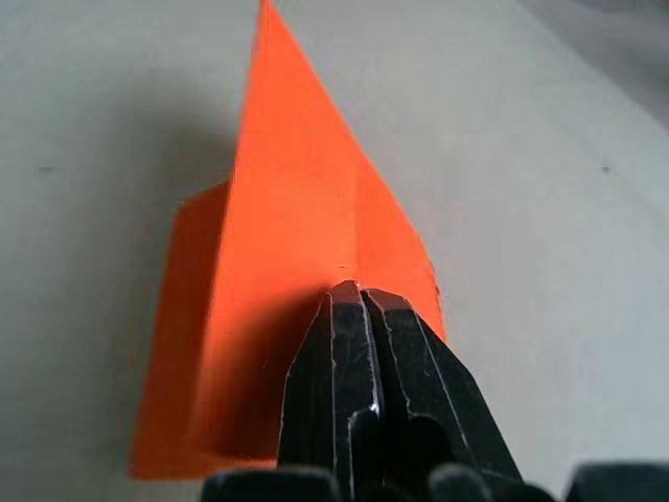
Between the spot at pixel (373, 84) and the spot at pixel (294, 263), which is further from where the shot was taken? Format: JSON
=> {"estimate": "spot at pixel (373, 84)"}
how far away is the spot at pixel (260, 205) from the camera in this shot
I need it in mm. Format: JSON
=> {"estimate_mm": 98}
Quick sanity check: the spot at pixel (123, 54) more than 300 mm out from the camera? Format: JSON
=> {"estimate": false}
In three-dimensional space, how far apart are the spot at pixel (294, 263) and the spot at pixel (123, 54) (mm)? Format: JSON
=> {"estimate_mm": 148}
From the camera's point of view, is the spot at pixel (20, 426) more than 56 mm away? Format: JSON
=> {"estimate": true}
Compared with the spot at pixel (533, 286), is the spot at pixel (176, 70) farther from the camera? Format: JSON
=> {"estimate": true}
